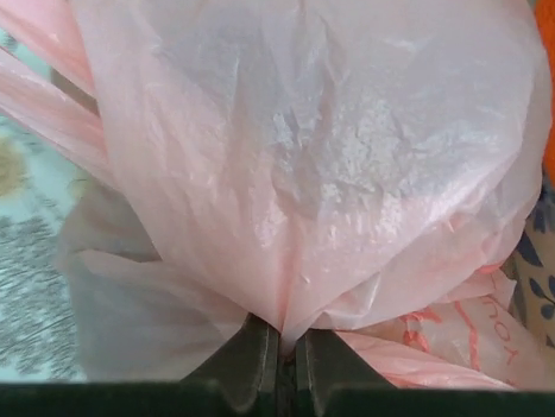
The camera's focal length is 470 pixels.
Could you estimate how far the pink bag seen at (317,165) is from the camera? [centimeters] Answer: 11.0 cm
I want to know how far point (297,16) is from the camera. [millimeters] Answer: 117 mm
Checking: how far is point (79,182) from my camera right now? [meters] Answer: 0.227 m
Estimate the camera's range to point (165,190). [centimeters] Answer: 11.5 cm
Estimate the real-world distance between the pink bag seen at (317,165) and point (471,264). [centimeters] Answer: 5.2 cm
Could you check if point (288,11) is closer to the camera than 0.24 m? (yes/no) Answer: yes
